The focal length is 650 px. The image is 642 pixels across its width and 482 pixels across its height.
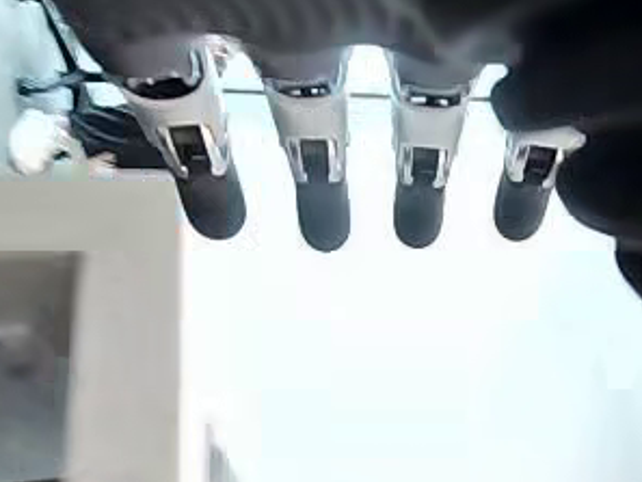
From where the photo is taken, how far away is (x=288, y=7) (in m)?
0.07

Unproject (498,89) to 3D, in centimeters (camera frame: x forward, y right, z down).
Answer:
(6.2, 1.7, -1.5)

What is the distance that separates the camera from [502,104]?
6.2 centimetres

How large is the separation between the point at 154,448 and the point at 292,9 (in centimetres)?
4.3

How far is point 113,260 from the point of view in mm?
77

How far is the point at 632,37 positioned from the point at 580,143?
0.02m

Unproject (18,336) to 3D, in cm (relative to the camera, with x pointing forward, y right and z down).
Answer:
(9.3, -3.6, 1.2)

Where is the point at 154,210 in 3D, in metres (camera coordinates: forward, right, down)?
(0.091, -0.020, -0.003)

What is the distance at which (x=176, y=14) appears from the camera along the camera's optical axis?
74mm

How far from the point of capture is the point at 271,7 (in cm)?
6.8

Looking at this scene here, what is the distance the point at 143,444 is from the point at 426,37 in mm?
46

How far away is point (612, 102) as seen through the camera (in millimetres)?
51

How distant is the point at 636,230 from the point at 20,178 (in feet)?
0.24

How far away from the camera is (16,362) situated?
97 mm

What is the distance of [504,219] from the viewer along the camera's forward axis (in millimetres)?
114

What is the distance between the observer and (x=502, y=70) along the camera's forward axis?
6.4 cm
